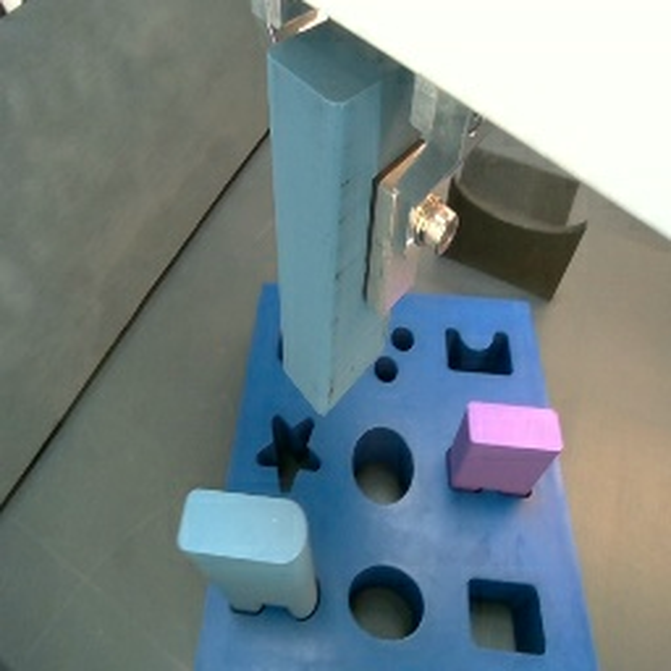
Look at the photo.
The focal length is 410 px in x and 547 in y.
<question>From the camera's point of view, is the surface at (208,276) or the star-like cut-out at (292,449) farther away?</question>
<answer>the surface at (208,276)</answer>
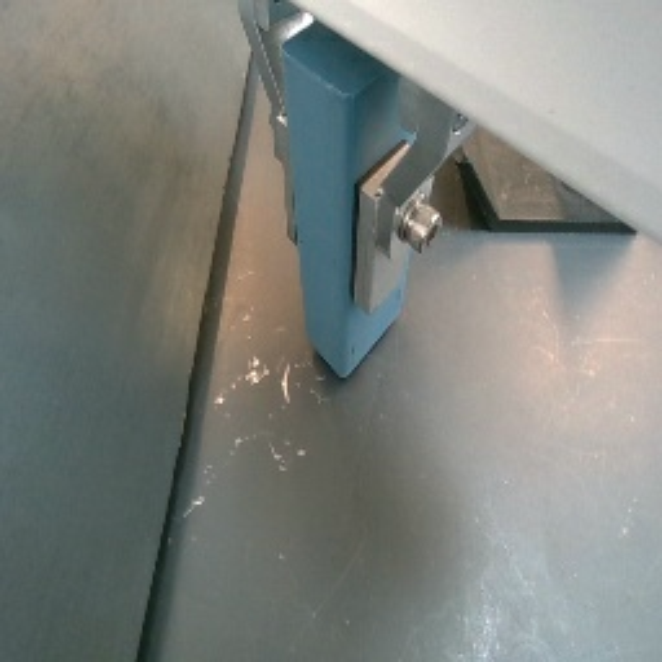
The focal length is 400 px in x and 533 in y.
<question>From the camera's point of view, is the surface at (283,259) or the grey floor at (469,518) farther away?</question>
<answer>the surface at (283,259)</answer>
